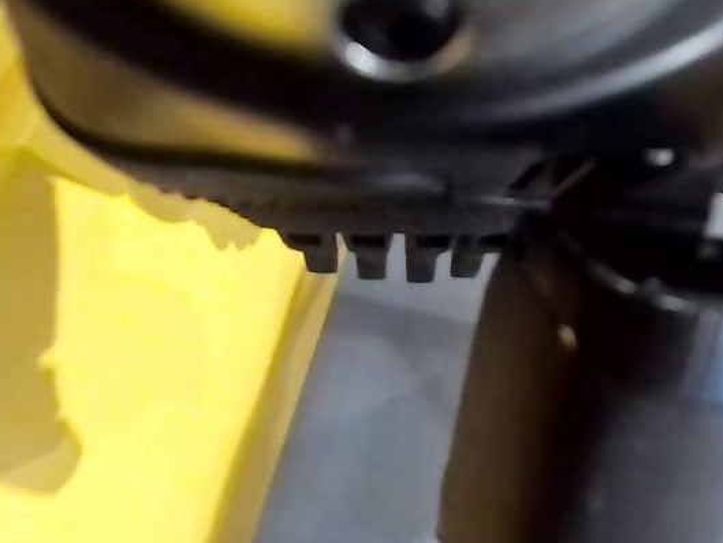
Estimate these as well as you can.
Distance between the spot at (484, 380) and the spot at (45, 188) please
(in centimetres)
15.1 cm.
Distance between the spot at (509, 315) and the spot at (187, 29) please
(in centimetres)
5.0 cm.
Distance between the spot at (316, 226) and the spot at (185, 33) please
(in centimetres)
3.4 cm.
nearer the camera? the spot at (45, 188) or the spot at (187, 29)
The spot at (187, 29).
